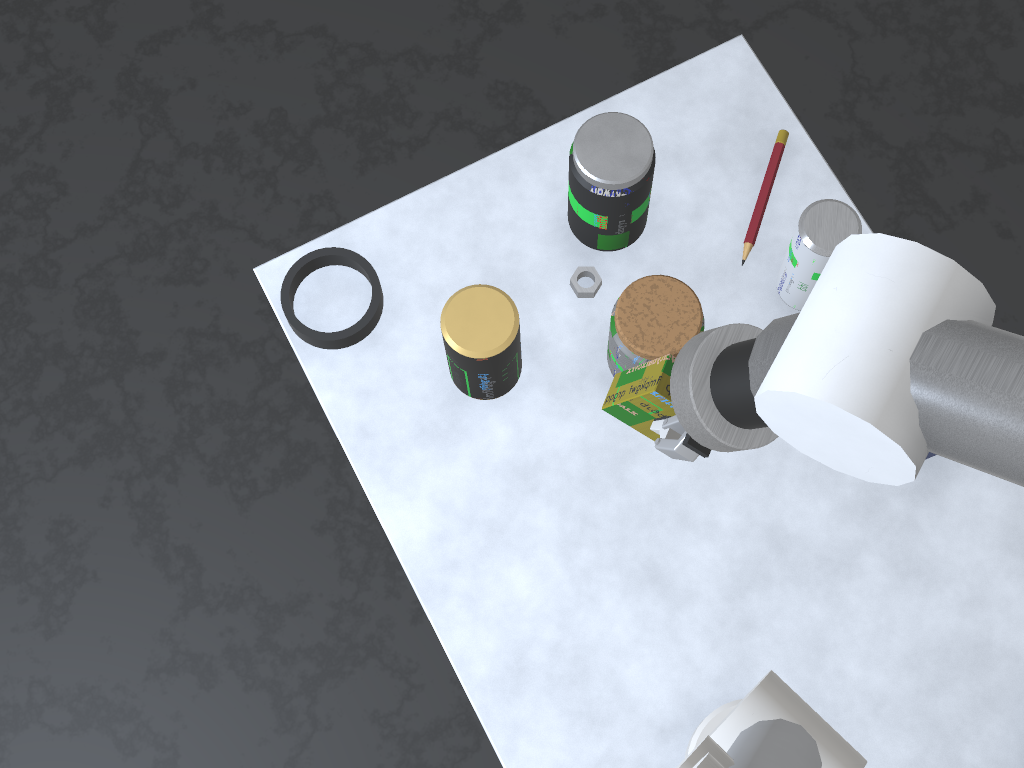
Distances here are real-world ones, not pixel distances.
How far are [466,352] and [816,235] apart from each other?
307mm

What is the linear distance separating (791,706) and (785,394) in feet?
1.122

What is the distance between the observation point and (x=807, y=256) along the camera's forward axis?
4.019 ft

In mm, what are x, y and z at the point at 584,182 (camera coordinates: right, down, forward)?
(62, -172, 1241)

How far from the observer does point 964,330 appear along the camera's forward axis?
0.767 metres

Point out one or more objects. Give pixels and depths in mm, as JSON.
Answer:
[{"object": "pencil", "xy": [764, 193], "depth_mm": 1360}, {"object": "can", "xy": [814, 248], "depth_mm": 1209}]

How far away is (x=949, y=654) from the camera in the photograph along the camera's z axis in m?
1.232

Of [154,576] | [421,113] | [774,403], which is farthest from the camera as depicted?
[421,113]

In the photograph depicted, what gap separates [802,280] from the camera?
1269 millimetres

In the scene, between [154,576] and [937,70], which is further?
[937,70]

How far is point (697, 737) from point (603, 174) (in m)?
0.472

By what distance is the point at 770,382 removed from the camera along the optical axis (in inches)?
31.15

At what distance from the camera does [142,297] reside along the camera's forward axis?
2.338 metres

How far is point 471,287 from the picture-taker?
1.217 meters

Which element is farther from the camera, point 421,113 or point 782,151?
point 421,113

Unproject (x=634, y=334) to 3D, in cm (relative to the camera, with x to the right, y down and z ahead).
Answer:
(10.2, -4.1, 121.3)

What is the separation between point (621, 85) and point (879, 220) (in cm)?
48.2

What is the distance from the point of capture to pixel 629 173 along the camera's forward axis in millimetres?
1223
